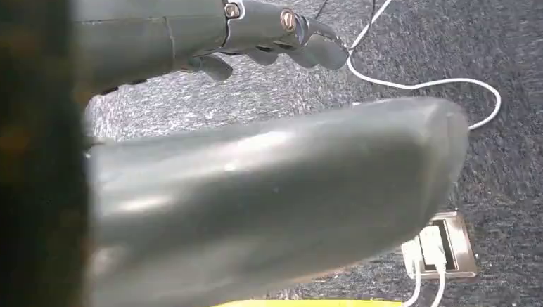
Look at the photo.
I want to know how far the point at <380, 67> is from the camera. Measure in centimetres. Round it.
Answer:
Approximately 63 centimetres.
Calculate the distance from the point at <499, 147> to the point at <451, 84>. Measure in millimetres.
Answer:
Approximately 144 millimetres.
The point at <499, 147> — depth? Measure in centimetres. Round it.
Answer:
Approximately 51 centimetres.
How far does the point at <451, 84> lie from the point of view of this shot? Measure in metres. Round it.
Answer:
Approximately 0.57 metres.
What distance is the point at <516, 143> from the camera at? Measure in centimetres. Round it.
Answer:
Approximately 51 centimetres.
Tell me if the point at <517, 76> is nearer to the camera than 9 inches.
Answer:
No.
